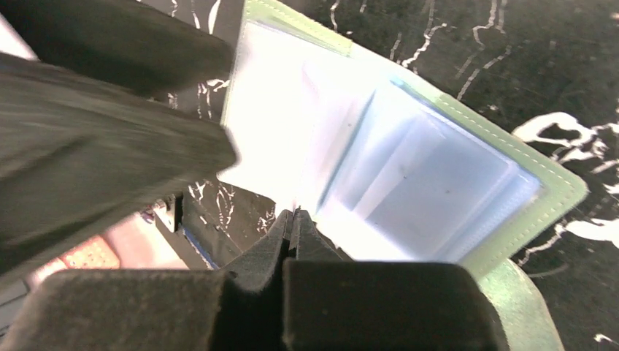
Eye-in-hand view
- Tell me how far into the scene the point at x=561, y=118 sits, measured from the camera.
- About 10.3 centimeters
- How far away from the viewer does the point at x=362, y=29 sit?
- About 13.9 centimeters
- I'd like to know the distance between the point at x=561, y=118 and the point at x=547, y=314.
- About 7.7 centimeters
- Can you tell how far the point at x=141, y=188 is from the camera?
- About 8.1 centimeters
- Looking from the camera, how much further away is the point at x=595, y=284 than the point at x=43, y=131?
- About 4.6 centimeters
